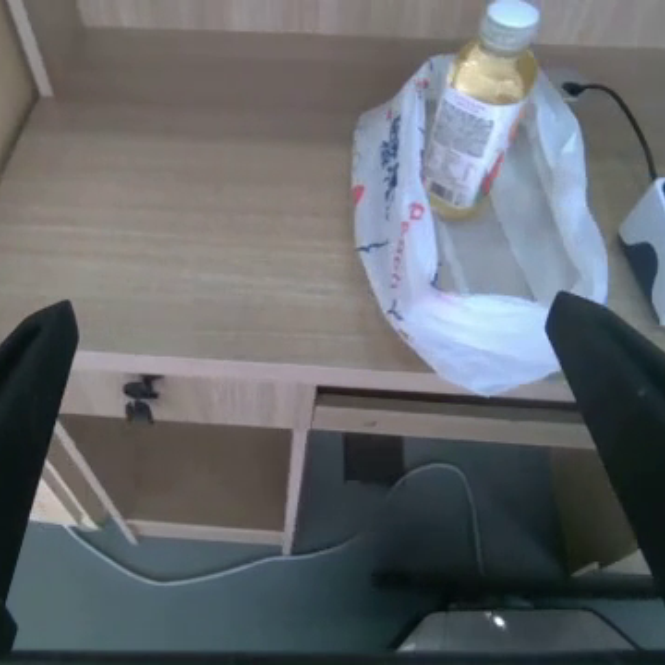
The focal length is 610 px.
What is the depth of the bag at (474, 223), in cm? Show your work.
Real span ≈ 19.7 cm
Edge pixels: (355, 248), (587, 200)
Apparent span = √((587 - 355)² + (248 - 200)²) = 237 px
Distance from the camera = focal length × real span / apparent span = 610 × 19.7 / 237 = 50.7 cm
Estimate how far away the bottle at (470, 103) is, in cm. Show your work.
Real span ≈ 6.3 cm
Edge pixels: (443, 93), (517, 122)
Apparent span = √((517 - 443)² + (122 - 93)²) = 79 px
Distance from the camera = focal length × real span / apparent span = 610 × 6.3 / 79 = 48.6 cm
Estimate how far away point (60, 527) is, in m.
1.136
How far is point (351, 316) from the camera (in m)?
0.510
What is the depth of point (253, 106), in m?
0.669
